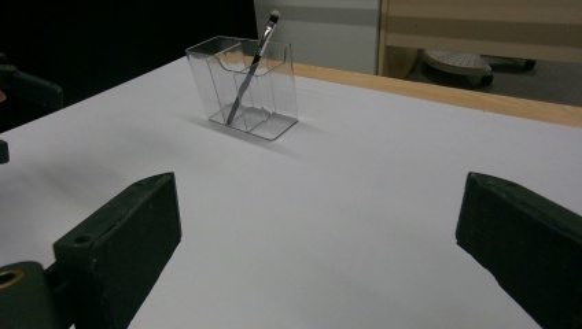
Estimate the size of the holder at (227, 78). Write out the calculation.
True span: about 12.4 cm
Edge pixels: (237, 38), (247, 132)
Span in pixels = sqrt((247 - 237)^2 + (132 - 38)^2) = 95 px
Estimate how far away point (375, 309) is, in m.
0.20
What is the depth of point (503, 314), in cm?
18.7
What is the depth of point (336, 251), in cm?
23.7
